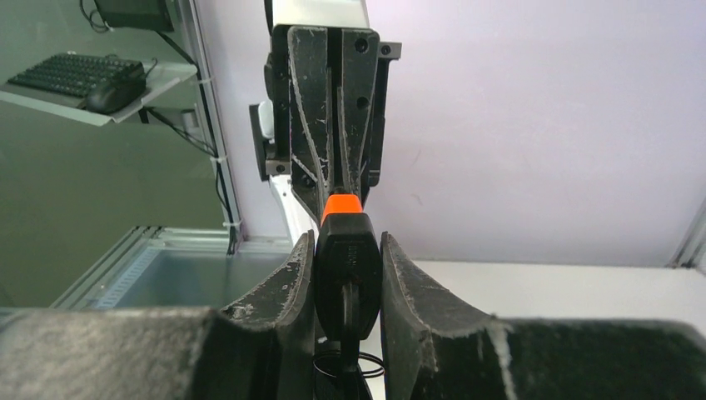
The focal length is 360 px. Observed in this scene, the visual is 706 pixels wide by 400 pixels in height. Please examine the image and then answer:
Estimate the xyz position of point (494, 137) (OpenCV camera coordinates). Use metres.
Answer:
(0.273, -0.124, 0.703)

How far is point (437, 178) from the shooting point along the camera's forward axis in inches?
29.89

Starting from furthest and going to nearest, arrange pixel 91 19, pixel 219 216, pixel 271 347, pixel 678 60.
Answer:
pixel 219 216 → pixel 91 19 → pixel 678 60 → pixel 271 347

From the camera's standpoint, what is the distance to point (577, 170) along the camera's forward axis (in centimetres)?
72.3

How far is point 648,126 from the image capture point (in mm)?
667

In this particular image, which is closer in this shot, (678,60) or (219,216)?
(678,60)

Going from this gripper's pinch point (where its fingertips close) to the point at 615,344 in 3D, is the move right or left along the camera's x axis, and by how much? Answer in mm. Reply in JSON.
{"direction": "right", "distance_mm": 25}

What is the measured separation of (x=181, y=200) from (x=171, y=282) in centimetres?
61.8

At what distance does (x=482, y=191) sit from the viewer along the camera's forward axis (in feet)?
2.51

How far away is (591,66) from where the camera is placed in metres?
0.62

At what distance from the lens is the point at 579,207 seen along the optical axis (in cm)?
76.6

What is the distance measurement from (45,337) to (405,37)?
67.3 cm

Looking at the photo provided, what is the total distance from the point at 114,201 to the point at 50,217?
11.64 inches

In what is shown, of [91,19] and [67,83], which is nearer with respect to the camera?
[67,83]

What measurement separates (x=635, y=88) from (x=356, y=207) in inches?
29.18

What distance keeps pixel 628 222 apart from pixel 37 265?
1983 mm

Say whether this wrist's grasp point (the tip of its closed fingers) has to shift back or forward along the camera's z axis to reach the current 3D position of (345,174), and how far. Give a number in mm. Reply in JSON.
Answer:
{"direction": "forward", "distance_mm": 31}

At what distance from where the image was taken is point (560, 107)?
66.3cm

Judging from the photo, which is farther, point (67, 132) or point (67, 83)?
point (67, 132)

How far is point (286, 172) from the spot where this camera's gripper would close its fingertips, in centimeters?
10.6

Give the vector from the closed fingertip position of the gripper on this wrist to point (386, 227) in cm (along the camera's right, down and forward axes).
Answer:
(7.2, 4.7, 68.2)

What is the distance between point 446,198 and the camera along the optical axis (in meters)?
0.78

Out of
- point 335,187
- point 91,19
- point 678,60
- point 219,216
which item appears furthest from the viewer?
point 219,216

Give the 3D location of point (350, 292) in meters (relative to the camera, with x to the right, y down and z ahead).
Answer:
(-0.002, 0.029, 0.113)

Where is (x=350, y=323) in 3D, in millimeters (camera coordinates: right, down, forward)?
(-2, 38, 111)

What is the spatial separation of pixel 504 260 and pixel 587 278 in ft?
0.56

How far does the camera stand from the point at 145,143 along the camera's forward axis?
1230 mm
